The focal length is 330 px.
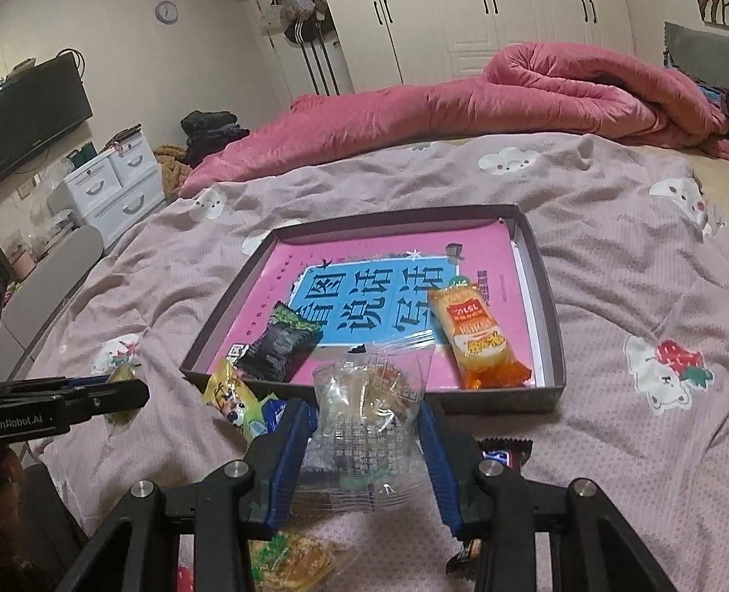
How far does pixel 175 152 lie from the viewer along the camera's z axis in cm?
152.9

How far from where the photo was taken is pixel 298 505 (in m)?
0.171

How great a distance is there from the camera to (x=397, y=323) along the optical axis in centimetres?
27.1

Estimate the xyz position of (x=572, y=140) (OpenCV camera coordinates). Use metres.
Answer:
(0.328, -0.256, 0.399)

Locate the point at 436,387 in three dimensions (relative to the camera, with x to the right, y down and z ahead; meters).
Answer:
(0.050, 0.063, 0.215)

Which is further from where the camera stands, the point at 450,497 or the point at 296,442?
the point at 296,442

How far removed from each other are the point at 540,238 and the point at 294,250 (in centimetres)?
29.0

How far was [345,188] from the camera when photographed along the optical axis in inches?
19.44

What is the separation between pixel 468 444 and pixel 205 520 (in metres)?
0.074

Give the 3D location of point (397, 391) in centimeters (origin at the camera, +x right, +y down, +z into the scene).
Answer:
(1.3, 3.8, 12.5)

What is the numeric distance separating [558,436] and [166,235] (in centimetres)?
68.3

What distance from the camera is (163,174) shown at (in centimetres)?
141.0

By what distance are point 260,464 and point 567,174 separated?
49.3 cm

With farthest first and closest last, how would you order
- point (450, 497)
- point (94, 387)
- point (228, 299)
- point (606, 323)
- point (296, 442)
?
point (228, 299) → point (606, 323) → point (94, 387) → point (296, 442) → point (450, 497)

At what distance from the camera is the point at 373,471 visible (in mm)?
113

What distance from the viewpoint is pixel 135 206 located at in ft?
4.186

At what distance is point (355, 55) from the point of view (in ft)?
6.825

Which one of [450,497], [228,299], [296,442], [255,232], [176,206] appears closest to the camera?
[450,497]

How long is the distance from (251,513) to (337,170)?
0.551 m

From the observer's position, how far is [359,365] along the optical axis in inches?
5.23

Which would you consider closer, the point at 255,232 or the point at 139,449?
the point at 139,449

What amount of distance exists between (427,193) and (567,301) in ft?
0.756

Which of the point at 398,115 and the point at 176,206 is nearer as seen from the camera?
the point at 176,206
